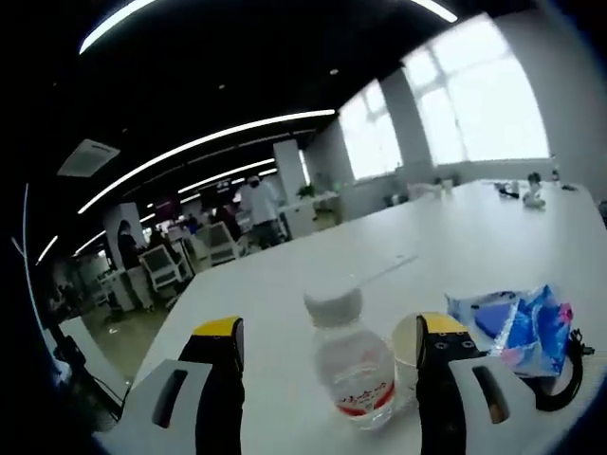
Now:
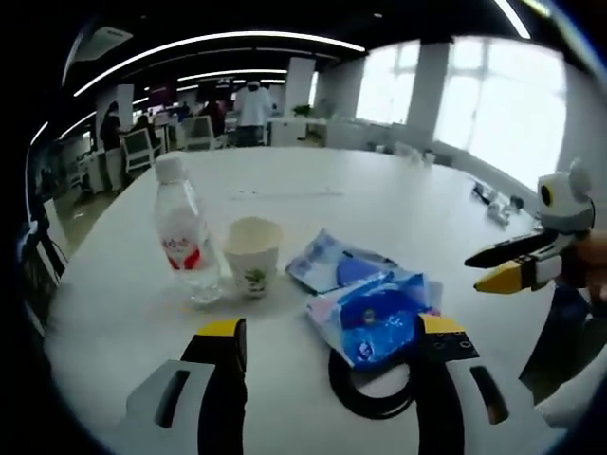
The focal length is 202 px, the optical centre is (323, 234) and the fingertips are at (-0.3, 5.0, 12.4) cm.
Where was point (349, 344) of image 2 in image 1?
[546, 366]
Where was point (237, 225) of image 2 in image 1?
[397, 330]
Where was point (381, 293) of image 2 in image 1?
[537, 316]
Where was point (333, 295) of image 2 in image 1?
[501, 344]
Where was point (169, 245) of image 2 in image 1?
[358, 398]
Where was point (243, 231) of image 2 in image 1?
[402, 334]
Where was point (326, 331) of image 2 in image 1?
[523, 371]
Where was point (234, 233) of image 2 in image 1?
[396, 339]
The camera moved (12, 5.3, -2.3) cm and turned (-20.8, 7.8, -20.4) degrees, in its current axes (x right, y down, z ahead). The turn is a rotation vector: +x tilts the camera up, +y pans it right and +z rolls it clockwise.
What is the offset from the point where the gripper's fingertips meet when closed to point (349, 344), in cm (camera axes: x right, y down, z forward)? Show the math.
In image 1: (546, 366)
Lens distortion: too large to triangulate
Depth by eye ~ 15.8 cm
Right of the camera ~ 2.2 cm
Down from the camera ~ 9.7 cm
Offset = (right, down, depth) - fingertips = (2.2, 9.7, 15.8) - (-0.3, 5.0, 12.4) = (2.5, 4.7, 3.4) cm
Is that point where the fingertips would close? no
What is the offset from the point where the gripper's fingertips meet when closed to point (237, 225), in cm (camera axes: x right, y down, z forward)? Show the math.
In image 1: (397, 330)
Lens distortion: too large to triangulate
Depth by eye ~ 22.5 cm
Right of the camera ~ -10.3 cm
Down from the camera ~ -1.1 cm
Offset = (right, down, depth) - fingertips = (-10.3, -1.1, 22.5) - (-0.3, 5.0, 12.4) = (-10.0, -6.1, 10.1) cm
Is that point where the fingertips would close? no
